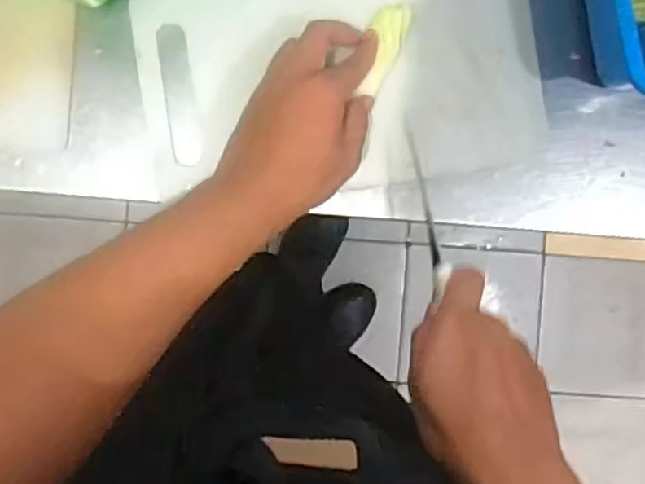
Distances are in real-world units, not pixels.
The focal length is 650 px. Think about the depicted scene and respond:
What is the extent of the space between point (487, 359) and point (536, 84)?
0.800 feet

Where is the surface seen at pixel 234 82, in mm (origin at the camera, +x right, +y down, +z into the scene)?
(-72, -131, 527)

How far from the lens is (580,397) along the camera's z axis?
1.437m

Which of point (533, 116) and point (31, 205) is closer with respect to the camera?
point (533, 116)

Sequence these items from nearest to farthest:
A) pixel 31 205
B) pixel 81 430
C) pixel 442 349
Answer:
pixel 81 430, pixel 442 349, pixel 31 205

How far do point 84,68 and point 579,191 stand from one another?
1.388ft

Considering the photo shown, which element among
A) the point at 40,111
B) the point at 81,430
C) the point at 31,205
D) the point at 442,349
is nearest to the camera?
the point at 81,430

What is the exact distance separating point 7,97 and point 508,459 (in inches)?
17.93

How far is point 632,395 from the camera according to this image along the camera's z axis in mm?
1439

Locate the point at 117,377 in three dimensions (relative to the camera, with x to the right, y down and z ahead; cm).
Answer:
(-11.0, 7.2, 35.4)

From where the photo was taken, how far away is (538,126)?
0.537 metres

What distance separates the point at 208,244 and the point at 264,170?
0.064 meters

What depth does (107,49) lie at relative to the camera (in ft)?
1.697

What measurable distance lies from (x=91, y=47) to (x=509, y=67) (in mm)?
341

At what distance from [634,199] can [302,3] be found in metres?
0.326

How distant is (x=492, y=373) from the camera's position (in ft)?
1.384

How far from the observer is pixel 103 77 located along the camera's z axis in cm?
52.1

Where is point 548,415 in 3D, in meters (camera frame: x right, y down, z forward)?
(0.147, 0.112, 0.427)

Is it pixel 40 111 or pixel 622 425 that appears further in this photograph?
pixel 622 425

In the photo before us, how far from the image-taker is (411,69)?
1.718 feet

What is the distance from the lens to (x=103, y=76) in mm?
521

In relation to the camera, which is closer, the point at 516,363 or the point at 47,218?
the point at 516,363

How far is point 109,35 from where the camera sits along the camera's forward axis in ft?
1.695
